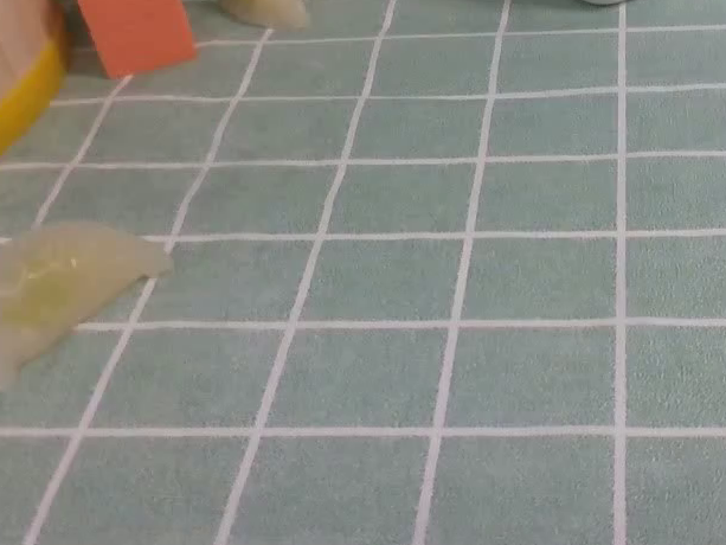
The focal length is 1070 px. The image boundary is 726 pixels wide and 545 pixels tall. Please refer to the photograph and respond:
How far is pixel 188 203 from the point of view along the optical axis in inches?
14.80

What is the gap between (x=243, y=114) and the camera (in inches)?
16.26

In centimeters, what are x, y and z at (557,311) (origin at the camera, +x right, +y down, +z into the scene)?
(5.6, 1.1, 30.7)

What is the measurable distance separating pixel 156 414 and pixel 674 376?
0.141 meters

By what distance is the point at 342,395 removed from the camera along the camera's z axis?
0.298m

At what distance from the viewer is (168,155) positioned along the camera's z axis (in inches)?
15.72

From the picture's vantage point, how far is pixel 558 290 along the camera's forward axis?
314 mm

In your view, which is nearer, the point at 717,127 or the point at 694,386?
the point at 694,386

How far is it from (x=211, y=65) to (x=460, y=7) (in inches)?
4.09

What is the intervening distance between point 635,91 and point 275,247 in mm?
143

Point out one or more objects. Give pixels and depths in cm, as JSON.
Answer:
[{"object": "green dumpling", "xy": [51, 288], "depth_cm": 32.7}]

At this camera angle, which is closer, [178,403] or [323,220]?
[178,403]

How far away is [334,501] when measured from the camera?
0.890ft

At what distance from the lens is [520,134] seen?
1.233 ft

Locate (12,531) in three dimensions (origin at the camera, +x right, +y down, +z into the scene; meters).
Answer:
(-0.085, 0.064, 0.284)

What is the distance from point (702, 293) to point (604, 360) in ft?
0.128

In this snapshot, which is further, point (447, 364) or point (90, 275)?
point (90, 275)

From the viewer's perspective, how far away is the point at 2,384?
32.0cm
